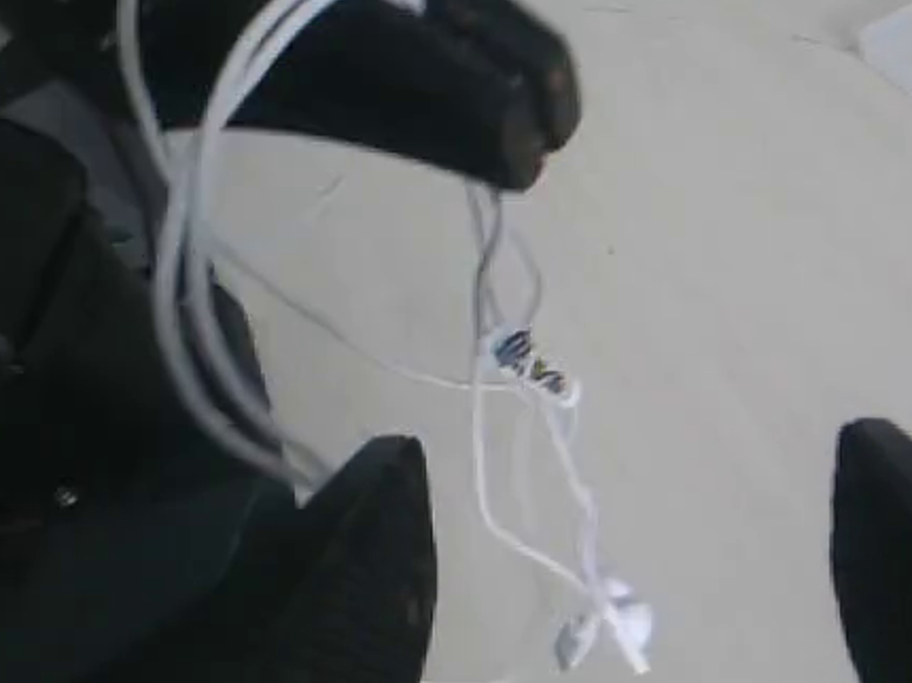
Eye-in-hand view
I want to know the distance between the gripper fingertips and the earbuds @ (607, 614). Reply in plain English.
About 31.9 cm straight-line.

